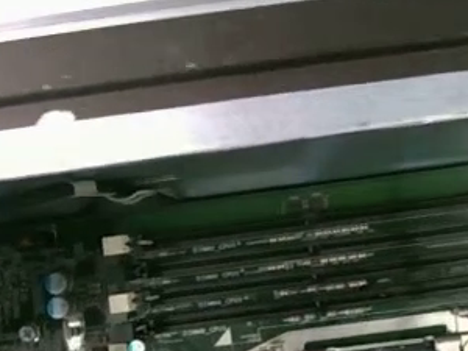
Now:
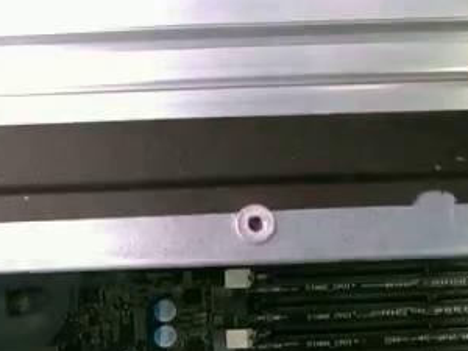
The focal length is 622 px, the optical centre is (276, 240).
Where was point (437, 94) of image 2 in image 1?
hidden
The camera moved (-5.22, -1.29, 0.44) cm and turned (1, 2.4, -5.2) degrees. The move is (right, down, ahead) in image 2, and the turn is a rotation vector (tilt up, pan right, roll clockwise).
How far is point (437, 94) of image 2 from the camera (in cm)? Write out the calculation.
In image 1: hidden, so can't triangulate
Depth ≈ 26.1 cm
